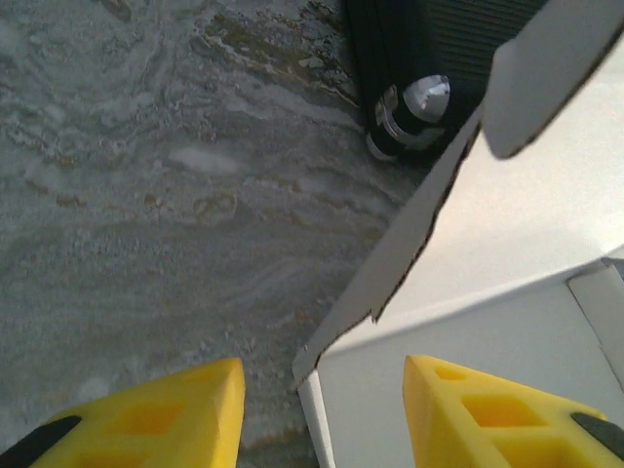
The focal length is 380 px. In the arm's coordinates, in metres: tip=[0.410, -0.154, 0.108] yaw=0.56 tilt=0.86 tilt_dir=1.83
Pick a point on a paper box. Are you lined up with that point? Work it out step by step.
Paper box: pixel (492, 278)
Going straight down, the gripper lands at: (258, 378)
Error right in the picture ≈ 0.103 m
Error up in the picture ≈ 0.045 m
Picture right, in the arm's axes = (cos(yaw), sin(yaw)) = (cos(0.56), sin(0.56)) = (0.847, 0.531)
Picture up, in the arm's axes = (-sin(yaw), cos(yaw)) = (-0.531, 0.847)
Move = error right · picture right + error up · picture up = 0.103 · (0.847, 0.531) + 0.045 · (-0.531, 0.847) = (0.063, 0.093) m
New position = tip + move = (0.410, -0.154) + (0.063, 0.093) = (0.473, -0.061) m
Distance to move = √(0.063² + 0.093²) = 0.112 m
Lined up (within 0.02 m)? 0.112 ≥ 0.02, so no
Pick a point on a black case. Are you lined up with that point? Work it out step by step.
Black case: pixel (423, 54)
Going straight down, the gripper lands at: (258, 378)
Error right in the picture ≈ 0.057 m
Error up in the picture ≈ 0.142 m
Picture right, in the arm's axes = (cos(yaw), sin(yaw)) = (cos(0.56), sin(0.56)) = (0.847, 0.531)
Picture up, in the arm's axes = (-sin(yaw), cos(yaw)) = (-0.531, 0.847)
Move = error right · picture right + error up · picture up = 0.057 · (0.847, 0.531) + 0.142 · (-0.531, 0.847) = (-0.027, 0.151) m
New position = tip + move = (0.410, -0.154) + (-0.027, 0.151) = (0.383, -0.003) m
Distance to move = √((-0.027)² + 0.151²) = 0.153 m
Lined up (within 0.02 m)? 0.153 ≥ 0.02, so no
